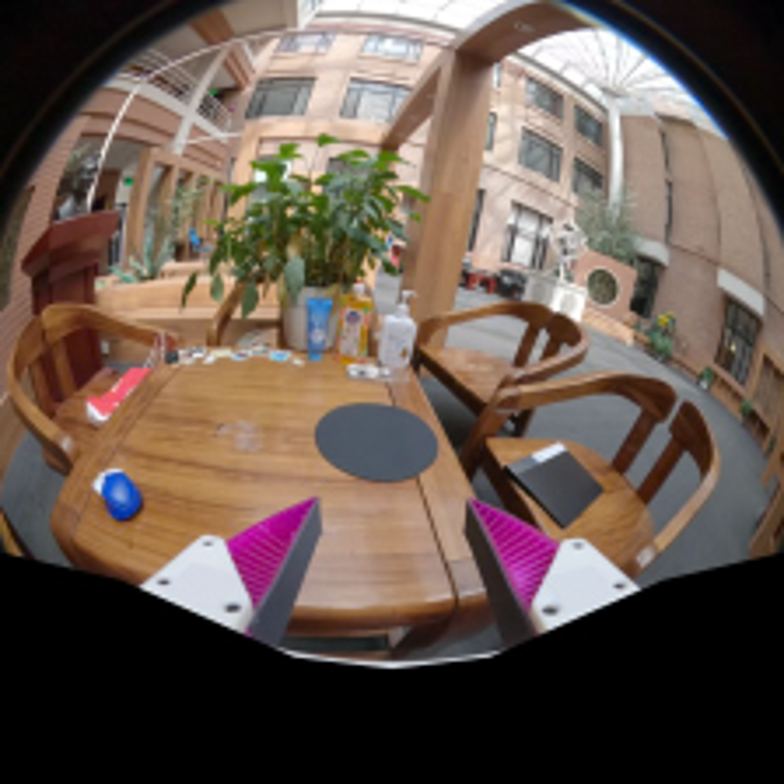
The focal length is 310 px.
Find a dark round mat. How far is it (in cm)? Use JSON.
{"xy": [376, 442], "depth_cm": 51.2}
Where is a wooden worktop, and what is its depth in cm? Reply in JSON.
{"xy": [246, 439], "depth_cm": 45.7}
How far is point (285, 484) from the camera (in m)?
0.39
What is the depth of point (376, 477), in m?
0.44
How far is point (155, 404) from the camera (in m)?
0.47
